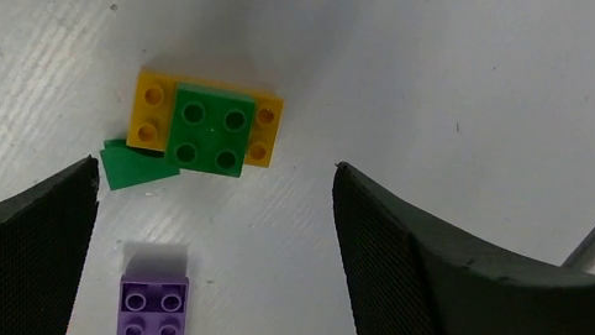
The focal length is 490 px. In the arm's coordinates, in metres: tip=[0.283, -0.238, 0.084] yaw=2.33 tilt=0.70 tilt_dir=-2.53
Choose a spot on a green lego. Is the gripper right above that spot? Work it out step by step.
Green lego: at (211, 120)
Spot straight below the gripper: (206, 136)
Error right in the image ≈ 0.002 m
Error up in the image ≈ 0.006 m
Image right, in the arm's axes = (cos(yaw), sin(yaw)) = (cos(2.33), sin(2.33)) = (-0.688, 0.725)
Image up, in the arm's axes = (-sin(yaw), cos(yaw)) = (-0.725, -0.688)
Move = error right × image right + error up × image up = 0.002 × (-0.688, 0.725) + 0.006 × (-0.725, -0.688) = (-0.006, -0.003) m
Target = tip + move = (0.283, -0.238) + (-0.006, -0.003) = (0.277, -0.241) m
Distance to move = √((-0.006)² + (-0.003)²) = 0.007 m
Lined up (within 0.02 m)? 0.007 < 0.02, so yes
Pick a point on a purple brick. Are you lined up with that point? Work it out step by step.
Purple brick: at (151, 328)
Spot straight below the gripper: (206, 136)
Error right in the image ≈ -0.024 m
Error up in the image ≈ -0.098 m
Image right, in the arm's axes = (cos(yaw), sin(yaw)) = (cos(2.33), sin(2.33)) = (-0.688, 0.725)
Image up, in the arm's axes = (-sin(yaw), cos(yaw)) = (-0.725, -0.688)
Move = error right × image right + error up × image up = -0.024 × (-0.688, 0.725) + (-0.098) × (-0.725, -0.688) = (0.088, 0.050) m
Target = tip + move = (0.283, -0.238) + (0.088, 0.050) = (0.371, -0.188) m
Distance to move = √(0.088² + 0.050²) = 0.101 m
Lined up (within 0.02 m)? 0.101 ≥ 0.02, so no
